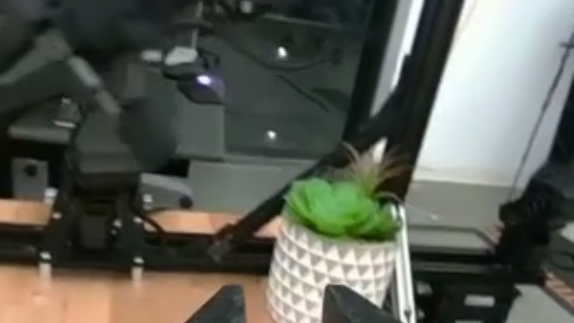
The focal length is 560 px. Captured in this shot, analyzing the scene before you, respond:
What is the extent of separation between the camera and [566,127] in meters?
0.767

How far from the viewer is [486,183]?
338.9cm

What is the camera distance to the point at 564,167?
766 millimetres

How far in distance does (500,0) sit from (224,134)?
7.998 feet

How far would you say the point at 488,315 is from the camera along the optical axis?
2.650ft

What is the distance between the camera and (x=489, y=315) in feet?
2.653

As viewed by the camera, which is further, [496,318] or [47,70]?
[496,318]

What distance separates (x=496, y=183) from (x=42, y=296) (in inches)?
124.83

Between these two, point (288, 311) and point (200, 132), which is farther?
point (200, 132)

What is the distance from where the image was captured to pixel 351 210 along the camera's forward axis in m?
0.578

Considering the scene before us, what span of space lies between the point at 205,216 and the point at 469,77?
8.629ft

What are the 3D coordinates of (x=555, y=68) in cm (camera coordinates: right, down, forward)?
(142.1, -48.4, 317.7)

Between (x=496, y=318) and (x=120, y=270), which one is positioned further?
(x=496, y=318)

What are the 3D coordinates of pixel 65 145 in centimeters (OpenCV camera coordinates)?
(-35.5, -2.6, 87.4)

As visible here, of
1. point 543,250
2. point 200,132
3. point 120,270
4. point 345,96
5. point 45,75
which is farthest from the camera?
point 345,96

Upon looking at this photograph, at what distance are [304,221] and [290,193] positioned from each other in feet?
0.121

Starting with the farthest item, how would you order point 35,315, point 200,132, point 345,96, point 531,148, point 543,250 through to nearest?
point 345,96 > point 531,148 > point 200,132 > point 543,250 > point 35,315

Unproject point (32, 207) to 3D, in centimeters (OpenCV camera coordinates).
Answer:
(-35.3, 6.3, 74.7)

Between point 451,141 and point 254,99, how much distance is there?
45.81 inches

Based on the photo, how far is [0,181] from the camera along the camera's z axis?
899mm

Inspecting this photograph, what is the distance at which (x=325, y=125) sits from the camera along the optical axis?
140.62 inches

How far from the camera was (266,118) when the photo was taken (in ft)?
11.302

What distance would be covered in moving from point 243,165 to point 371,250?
2.518 metres
